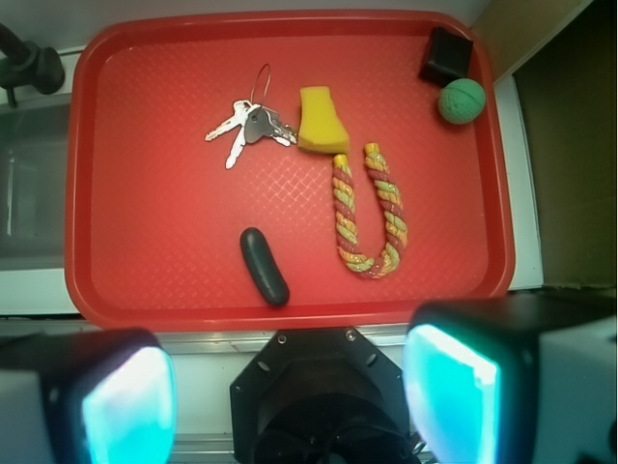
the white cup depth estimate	not in frame
the keys camera distance	31.0 cm
